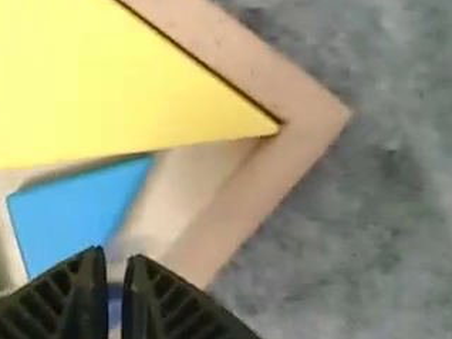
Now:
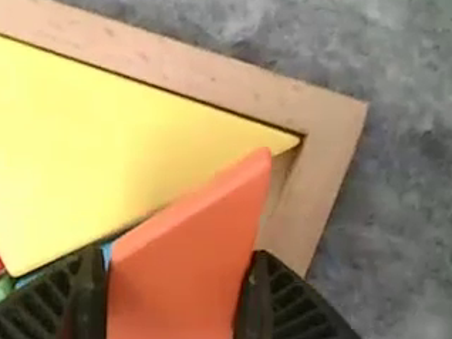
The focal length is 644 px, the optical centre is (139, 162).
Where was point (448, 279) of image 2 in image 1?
[357, 282]
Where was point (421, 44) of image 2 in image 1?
[418, 68]
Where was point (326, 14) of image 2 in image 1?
[344, 10]
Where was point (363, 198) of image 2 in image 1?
[311, 192]
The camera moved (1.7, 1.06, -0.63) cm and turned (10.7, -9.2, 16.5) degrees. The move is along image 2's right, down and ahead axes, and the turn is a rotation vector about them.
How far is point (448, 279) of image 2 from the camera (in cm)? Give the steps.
Match in image 1: (357, 282)
Lens distortion: small
With the camera's turn undone = (357, 282) rotated by (-10.7, 9.2, -16.5) degrees = (540, 332)
Parallax in x = 540 - 448 = 92 px
Pixels from centre = 540 - 139 = 401 px
Depth = (focal length × move right - pixels from centre × move ahead) / parallax = (644 × 1.7 - 401 × (-0.63)) / 92 = (1094.8 - (-252.63)) / 92 = 1347.43 / 92 = 14.6 cm
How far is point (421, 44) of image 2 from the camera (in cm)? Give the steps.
Match in image 1: (418, 68)
Lens distortion: small
With the camera's turn undone = (418, 68) rotated by (-10.7, 9.2, -16.5) degrees = (517, 90)
Parallax in x = 517 - 421 = 96 px
Pixels from centre = 517 - 139 = 378 px
Depth = (focal length × move right - pixels from centre × move ahead) / parallax = (644 × 1.7 - 378 × (-0.63)) / 96 = (1094.8 - (-238.14)) / 96 = 1332.94 / 96 = 13.9 cm
